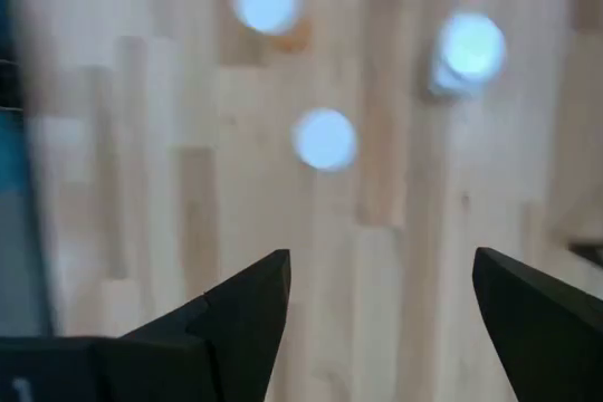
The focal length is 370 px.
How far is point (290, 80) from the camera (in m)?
0.33
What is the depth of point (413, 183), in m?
0.34
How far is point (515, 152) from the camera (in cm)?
32.8
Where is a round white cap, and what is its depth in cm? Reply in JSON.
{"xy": [472, 38], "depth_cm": 23.7}
